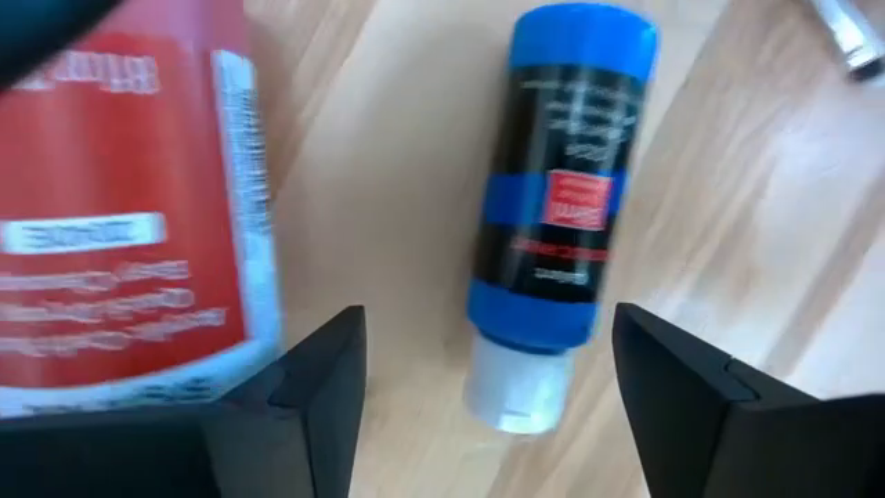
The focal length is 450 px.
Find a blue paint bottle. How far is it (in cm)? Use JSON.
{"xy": [585, 43], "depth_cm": 9.3}
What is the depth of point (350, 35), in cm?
10.8
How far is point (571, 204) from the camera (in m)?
0.10
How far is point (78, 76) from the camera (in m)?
0.06
